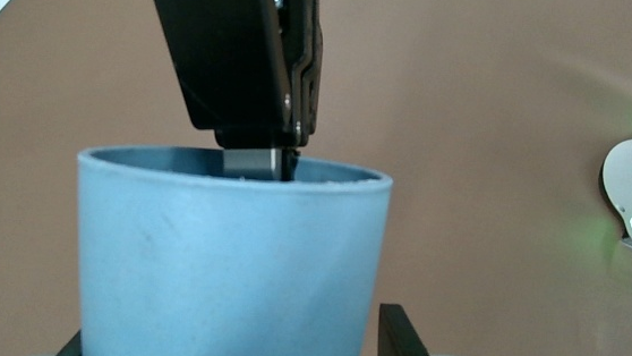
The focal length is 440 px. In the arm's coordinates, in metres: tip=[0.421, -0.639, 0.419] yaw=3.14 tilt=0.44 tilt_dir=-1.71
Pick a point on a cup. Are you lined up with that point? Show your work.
Cup: pixel (222, 297)
Spot straight below the gripper: (253, 330)
Error right in the image ~ -0.006 m
Error up in the image ~ 0.008 m
Image right, in the arm's axes = (cos(yaw), sin(yaw)) = (cos(3.14), sin(3.14)) = (-1.000, 0.002)
Image up, in the arm's axes = (-sin(yaw), cos(yaw)) = (-0.002, -1.000)
Move = error right * image right + error up * image up = -0.006 * (-1.000, 0.002) + 0.008 * (-0.002, -1.000) = (0.006, -0.008) m
Target = tip + move = (0.421, -0.639) + (0.006, -0.008) = (0.427, -0.647) m
Distance to move = sqrt(0.006**2 + (-0.008)**2) = 0.010 m
Lined up (within 0.02 m)? 0.010 < 0.02, so yes
